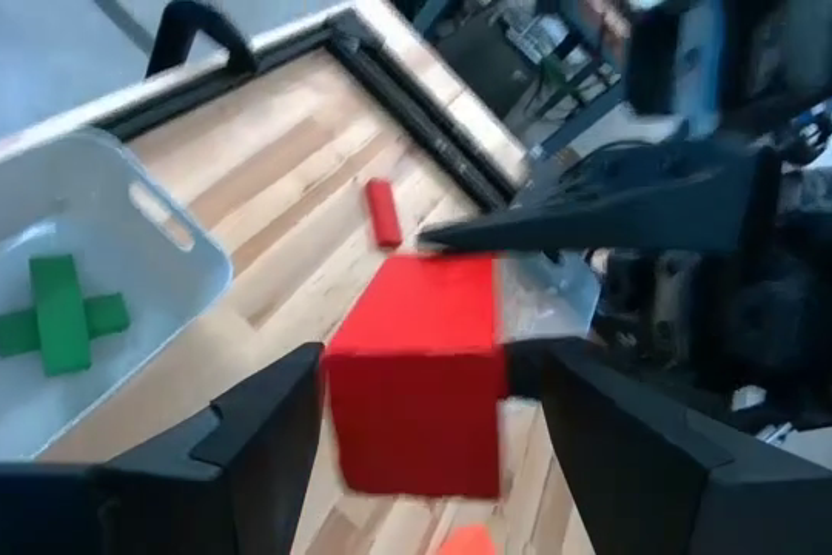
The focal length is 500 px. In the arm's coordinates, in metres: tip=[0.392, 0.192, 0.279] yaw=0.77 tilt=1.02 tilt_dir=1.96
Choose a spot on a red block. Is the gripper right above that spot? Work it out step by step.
Red block: at (415, 363)
Spot straight below the gripper: (179, 515)
Error right in the picture ≈ -0.020 m, ignoring height (the point only appears right of the landing spot because of the viewpoint)
Error up in the picture ≈ -0.010 m, ignoring height (the point only appears above the landing spot because of the viewpoint)
Picture right, in the arm's axes = (cos(yaw), sin(yaw)) = (cos(0.77), sin(0.77)) = (0.718, 0.696)
Picture up, in the arm's axes = (-sin(yaw), cos(yaw)) = (-0.696, 0.718)
Move = error right × picture right + error up × picture up = -0.020 × (0.718, 0.696) + (-0.010) × (-0.696, 0.718) = (-0.007, -0.021) m
New position = tip + move = (0.392, 0.192) + (-0.007, -0.021) = (0.385, 0.171) m
Length of the move = √((-0.007)² + (-0.021)²) = 0.022 m
Lined up (within 0.02 m)? 0.022 ≥ 0.02, so no
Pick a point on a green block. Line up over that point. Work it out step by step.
Green block: at (59, 302)
Spot straight below the gripper: (179, 515)
Error right in the picture ≈ -0.103 m
Error up in the picture ≈ 0.111 m
Picture right, in the arm's axes = (cos(yaw), sin(yaw)) = (cos(0.77), sin(0.77)) = (0.718, 0.696)
Picture up, in the arm's axes = (-sin(yaw), cos(yaw)) = (-0.696, 0.718)
Move = error right × picture right + error up × picture up = -0.103 × (0.718, 0.696) + 0.111 × (-0.696, 0.718) = (-0.151, 0.008) m
New position = tip + move = (0.392, 0.192) + (-0.151, 0.008) = (0.241, 0.200) m
Length of the move = √((-0.151)² + 0.008²) = 0.151 m
Already lined up (within 0.02 m)? 0.151 ≥ 0.02, so no
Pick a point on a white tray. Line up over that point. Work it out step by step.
White tray: at (45, 202)
Spot straight below the gripper: (179, 515)
Error right in the picture ≈ -0.134 m
Error up in the picture ≈ 0.183 m
Picture right, in the arm's axes = (cos(yaw), sin(yaw)) = (cos(0.77), sin(0.77)) = (0.718, 0.696)
Picture up, in the arm's axes = (-sin(yaw), cos(yaw)) = (-0.696, 0.718)
Move = error right × picture right + error up × picture up = -0.134 × (0.718, 0.696) + 0.183 × (-0.696, 0.718) = (-0.224, 0.038) m
New position = tip + move = (0.392, 0.192) + (-0.224, 0.038) = (0.168, 0.230) m
Length of the move = √((-0.224)² + 0.038²) = 0.227 m
Already lined up (within 0.02 m)? 0.227 ≥ 0.02, so no
